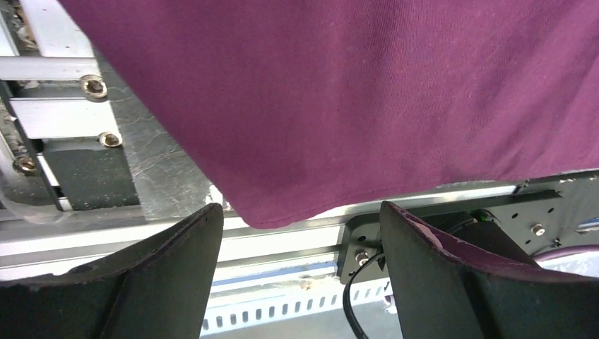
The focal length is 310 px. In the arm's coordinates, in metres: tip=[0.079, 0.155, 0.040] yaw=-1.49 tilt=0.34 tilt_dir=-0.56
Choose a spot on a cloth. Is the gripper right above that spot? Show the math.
Cloth: at (335, 102)
Spot straight below the gripper: (288, 172)
Error right in the image ≈ 0.026 m
Error up in the image ≈ 0.039 m
Image right, in the arm's axes = (cos(yaw), sin(yaw)) = (cos(-1.49), sin(-1.49)) = (0.081, -0.997)
Image up, in the arm's axes = (-sin(yaw), cos(yaw)) = (0.997, 0.081)
Move = error right × image right + error up × image up = 0.026 × (0.081, -0.997) + 0.039 × (0.997, 0.081) = (0.041, -0.023) m
Goal = tip + move = (0.079, 0.155) + (0.041, -0.023) = (0.120, 0.132) m
Distance to move = √(0.041² + (-0.023)²) = 0.047 m
Lined up (within 0.02 m)? 0.047 ≥ 0.02, so no
